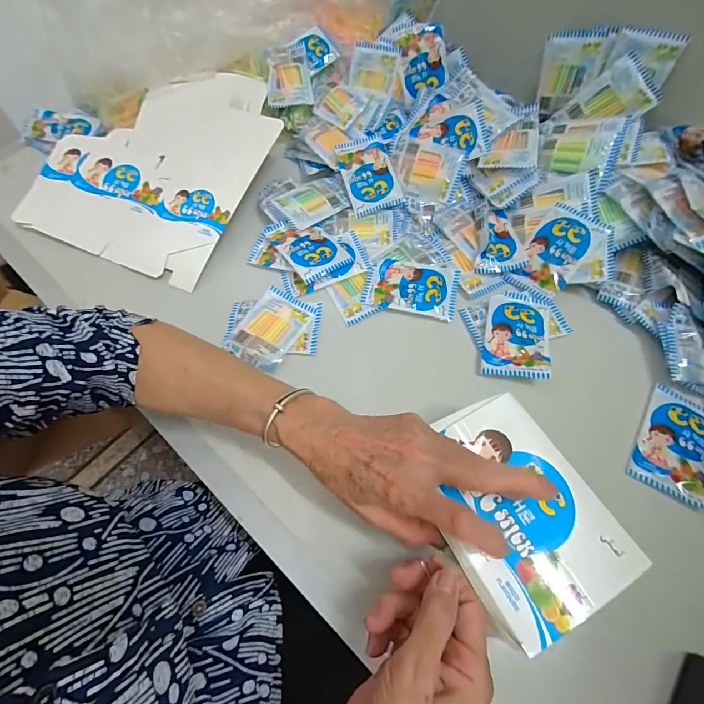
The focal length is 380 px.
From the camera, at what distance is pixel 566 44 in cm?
45.4

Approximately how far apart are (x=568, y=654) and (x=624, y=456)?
172 mm

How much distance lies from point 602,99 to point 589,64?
0.142ft

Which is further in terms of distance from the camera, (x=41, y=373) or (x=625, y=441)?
(x=625, y=441)

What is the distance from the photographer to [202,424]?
0.37 m

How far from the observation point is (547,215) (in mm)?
442

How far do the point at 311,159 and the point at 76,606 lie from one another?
54.6 centimetres

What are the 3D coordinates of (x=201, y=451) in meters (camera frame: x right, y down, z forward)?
(-0.144, 0.095, 0.364)

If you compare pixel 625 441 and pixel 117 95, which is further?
pixel 117 95

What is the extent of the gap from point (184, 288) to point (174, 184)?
155 millimetres

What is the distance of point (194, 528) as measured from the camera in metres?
0.39

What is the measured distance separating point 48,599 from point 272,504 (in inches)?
6.57

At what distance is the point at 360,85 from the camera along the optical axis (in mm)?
547

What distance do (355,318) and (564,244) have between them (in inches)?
9.83

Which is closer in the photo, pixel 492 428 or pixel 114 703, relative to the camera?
pixel 114 703

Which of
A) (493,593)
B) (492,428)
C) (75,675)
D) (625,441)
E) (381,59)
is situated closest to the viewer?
(75,675)

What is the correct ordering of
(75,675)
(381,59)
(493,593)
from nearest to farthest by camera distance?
1. (75,675)
2. (493,593)
3. (381,59)

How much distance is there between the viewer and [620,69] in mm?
435

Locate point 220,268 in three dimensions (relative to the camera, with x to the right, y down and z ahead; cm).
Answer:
(-16.1, -10.2, 46.6)

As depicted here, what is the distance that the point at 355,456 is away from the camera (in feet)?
0.84

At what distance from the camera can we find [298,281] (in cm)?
45.3

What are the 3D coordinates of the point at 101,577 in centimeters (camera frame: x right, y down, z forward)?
(-15.6, 14.1, 23.7)

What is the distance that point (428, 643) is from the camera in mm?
216
